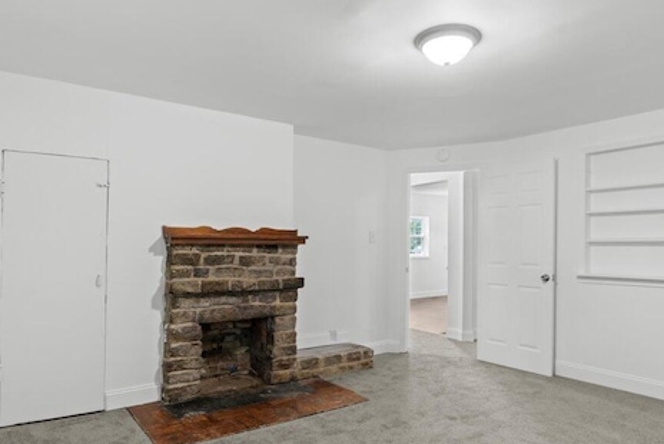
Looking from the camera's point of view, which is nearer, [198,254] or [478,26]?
[478,26]

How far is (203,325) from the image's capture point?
390 centimetres

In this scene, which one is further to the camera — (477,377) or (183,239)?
(477,377)

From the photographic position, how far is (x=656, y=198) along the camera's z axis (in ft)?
12.5

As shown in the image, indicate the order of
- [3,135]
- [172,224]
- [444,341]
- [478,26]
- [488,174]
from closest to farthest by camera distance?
[478,26] → [3,135] → [172,224] → [488,174] → [444,341]

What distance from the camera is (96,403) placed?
11.0 ft

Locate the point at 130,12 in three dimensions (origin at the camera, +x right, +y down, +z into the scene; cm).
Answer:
(-100, -104, 238)

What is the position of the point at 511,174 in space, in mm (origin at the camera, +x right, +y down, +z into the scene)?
(1874, -492, 4674)

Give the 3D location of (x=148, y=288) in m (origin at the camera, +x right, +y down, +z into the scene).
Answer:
(-1.45, 0.53, 3.61)

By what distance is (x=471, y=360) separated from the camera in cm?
481

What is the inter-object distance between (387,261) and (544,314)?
1796mm

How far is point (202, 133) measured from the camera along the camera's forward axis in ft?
12.9

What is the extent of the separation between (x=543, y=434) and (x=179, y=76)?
3418 mm

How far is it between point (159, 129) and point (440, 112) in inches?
91.2

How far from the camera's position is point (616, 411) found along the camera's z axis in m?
3.23

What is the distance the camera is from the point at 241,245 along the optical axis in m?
3.84

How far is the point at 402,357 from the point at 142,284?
2856mm

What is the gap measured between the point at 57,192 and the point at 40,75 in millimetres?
800

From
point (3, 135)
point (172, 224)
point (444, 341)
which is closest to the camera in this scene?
point (3, 135)

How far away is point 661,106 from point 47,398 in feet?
16.9

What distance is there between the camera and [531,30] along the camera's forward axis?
2.41m

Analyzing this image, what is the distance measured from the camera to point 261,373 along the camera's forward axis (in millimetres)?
4069

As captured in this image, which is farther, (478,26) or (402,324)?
(402,324)
